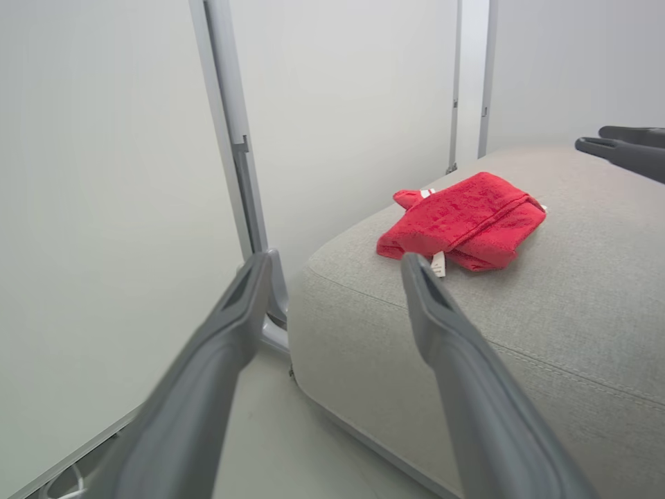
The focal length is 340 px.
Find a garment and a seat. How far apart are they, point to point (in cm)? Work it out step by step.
Garment: at (465, 218), depth ~ 38.2 cm
Seat: at (596, 291), depth ~ 35.4 cm
Difference in the image plane ~ 15.4 cm
Depth difference = 38.2 - 35.4 = 2.8 cm
Distance = sqrt(difference in the image plane**2 + depth difference**2) = sqrt(15.4**2 + 2.8**2) = 15.7 cm
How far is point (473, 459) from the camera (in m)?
0.06
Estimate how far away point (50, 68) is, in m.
0.43
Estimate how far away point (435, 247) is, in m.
0.40
